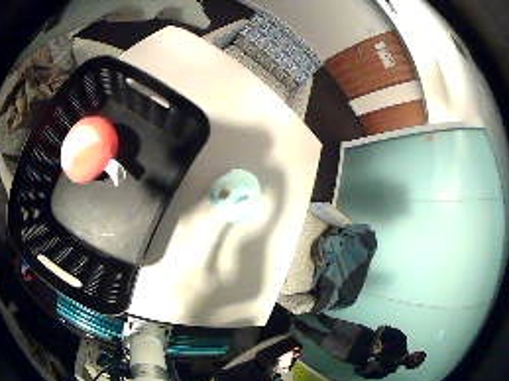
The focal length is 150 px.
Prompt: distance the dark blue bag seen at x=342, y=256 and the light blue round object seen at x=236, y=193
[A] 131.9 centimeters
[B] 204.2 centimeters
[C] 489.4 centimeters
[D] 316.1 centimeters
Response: A

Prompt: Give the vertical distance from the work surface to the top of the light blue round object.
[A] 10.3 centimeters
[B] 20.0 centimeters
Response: A

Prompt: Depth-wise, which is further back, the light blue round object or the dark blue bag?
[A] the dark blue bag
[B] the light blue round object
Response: A

